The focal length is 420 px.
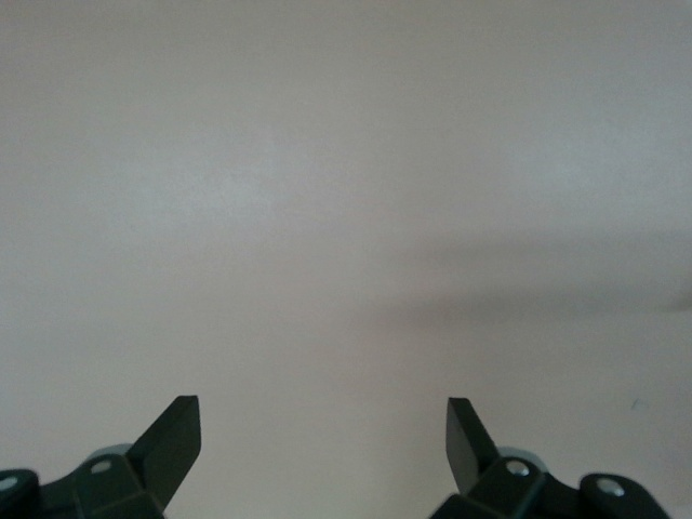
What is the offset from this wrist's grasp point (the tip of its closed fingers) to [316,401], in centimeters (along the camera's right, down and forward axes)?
(-4.2, 15.5, 49.8)

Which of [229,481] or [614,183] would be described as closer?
[614,183]

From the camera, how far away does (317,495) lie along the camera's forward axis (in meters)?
0.682

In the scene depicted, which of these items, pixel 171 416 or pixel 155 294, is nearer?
pixel 171 416

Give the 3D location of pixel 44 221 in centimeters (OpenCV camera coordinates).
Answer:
(-46.7, -6.6, 63.6)

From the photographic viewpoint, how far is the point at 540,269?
626 millimetres

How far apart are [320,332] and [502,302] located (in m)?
0.280

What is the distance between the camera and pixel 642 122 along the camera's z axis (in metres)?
0.596

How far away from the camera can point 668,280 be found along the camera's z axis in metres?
0.623

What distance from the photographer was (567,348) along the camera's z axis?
0.640 meters

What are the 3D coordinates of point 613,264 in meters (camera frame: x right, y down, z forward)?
(0.395, 0.000, 0.622)

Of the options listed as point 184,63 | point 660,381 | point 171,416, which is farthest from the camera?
point 660,381

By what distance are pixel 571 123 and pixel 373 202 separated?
0.306 m

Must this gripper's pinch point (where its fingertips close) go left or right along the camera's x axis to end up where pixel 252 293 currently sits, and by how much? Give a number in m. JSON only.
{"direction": "left", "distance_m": 0.138}

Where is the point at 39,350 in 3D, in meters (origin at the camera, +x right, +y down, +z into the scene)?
(-0.495, 0.138, 0.663)

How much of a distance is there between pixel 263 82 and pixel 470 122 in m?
0.305

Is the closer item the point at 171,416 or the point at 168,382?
the point at 171,416

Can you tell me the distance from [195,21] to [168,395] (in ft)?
1.858

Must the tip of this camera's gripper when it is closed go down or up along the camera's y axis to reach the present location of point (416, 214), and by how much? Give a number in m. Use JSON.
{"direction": "up", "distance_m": 0.135}

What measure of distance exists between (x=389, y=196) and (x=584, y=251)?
0.991 feet

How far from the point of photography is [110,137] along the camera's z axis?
0.618 meters

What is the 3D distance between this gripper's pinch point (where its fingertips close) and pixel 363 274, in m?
0.473

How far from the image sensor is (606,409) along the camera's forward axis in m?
0.651

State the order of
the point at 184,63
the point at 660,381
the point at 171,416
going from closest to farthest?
the point at 171,416
the point at 184,63
the point at 660,381

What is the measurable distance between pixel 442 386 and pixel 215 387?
14.10 inches

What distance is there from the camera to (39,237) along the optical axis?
2.098ft

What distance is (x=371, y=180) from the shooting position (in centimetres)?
61.6
